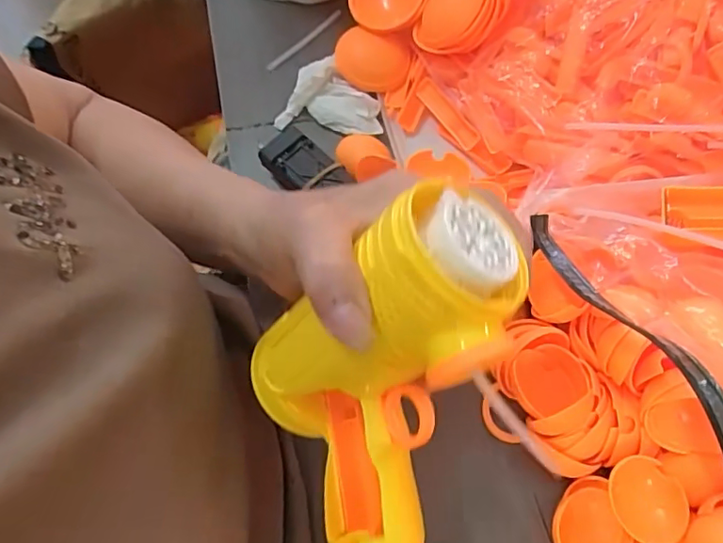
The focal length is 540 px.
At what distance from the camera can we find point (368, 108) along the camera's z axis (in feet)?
1.251

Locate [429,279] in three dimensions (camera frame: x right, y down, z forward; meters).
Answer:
(0.023, 0.003, 0.173)

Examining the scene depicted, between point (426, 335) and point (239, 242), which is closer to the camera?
point (426, 335)

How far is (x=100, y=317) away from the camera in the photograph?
8.12 inches

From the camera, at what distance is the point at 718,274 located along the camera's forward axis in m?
0.239

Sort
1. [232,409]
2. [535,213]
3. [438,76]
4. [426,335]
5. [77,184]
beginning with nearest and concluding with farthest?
[426,335]
[77,184]
[232,409]
[535,213]
[438,76]

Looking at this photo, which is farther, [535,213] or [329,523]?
[535,213]

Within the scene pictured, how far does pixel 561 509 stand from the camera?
26.0cm

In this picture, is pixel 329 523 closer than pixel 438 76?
Yes

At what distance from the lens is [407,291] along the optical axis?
181 mm

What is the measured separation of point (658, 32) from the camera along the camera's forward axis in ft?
0.954

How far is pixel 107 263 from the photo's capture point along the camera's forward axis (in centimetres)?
22.0

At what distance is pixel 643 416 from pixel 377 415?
0.133m

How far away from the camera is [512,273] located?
0.186 m

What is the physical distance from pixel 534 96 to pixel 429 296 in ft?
0.708

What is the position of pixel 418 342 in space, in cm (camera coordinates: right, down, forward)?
(2.1, 2.5, 19.1)

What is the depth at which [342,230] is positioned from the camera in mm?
212

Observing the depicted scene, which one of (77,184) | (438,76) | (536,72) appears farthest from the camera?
(438,76)

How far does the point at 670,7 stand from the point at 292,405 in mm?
304

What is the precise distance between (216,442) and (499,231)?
14.4 cm

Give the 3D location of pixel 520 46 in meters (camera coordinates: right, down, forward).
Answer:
(0.106, -0.149, 0.339)

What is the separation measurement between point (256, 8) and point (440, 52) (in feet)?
0.628
